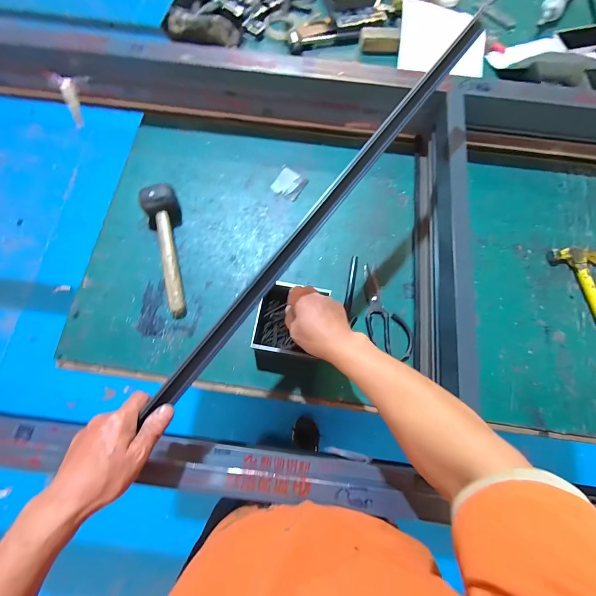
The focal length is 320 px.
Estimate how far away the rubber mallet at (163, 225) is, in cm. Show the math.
Opposite edges: (149, 186), (185, 315)
Real size ≈ 25.9 cm
Size in the image = √((185 − 149)² + (315 − 186)²) = 134 px
Depth = focal length × real size ÷ size in the image = 320 × 25.9 ÷ 134 = 61.9 cm
